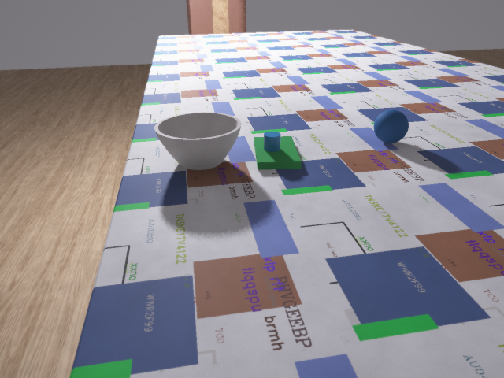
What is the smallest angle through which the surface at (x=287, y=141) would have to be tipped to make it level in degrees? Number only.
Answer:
0
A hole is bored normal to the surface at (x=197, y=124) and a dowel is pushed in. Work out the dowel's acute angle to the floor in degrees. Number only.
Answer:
24
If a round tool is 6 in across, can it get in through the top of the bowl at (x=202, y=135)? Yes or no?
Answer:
No.
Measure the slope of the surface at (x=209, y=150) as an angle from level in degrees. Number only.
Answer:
65
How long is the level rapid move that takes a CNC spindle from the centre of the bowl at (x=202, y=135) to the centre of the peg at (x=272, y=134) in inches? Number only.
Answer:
3
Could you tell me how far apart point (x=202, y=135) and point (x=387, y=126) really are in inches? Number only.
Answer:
8
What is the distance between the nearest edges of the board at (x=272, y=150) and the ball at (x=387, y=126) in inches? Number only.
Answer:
4
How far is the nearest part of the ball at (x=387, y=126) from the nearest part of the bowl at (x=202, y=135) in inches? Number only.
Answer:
7
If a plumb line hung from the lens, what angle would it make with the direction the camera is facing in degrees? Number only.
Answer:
62
